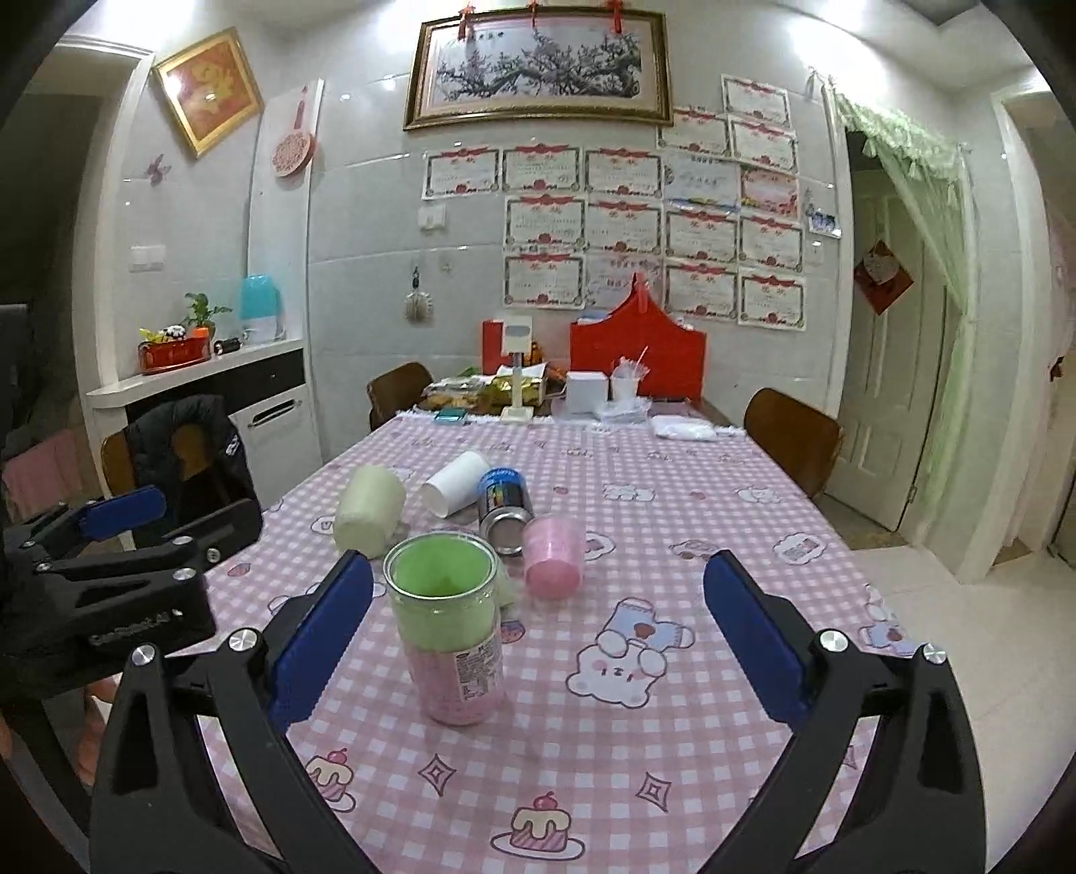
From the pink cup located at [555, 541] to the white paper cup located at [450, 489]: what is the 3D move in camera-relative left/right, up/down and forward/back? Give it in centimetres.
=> left 12.9 cm, up 3.5 cm and forward 12.6 cm
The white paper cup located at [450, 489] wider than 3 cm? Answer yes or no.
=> yes
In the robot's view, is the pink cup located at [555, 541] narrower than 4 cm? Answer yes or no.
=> no
